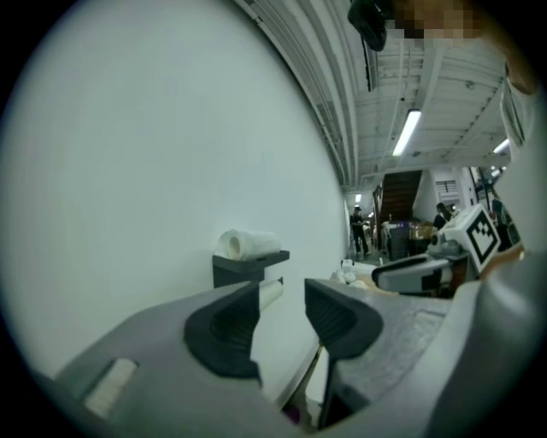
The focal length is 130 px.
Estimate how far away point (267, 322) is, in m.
0.342
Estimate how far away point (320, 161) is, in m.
1.297
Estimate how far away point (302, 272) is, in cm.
62.1
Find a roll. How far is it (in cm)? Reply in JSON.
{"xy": [236, 245], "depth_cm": 22.4}
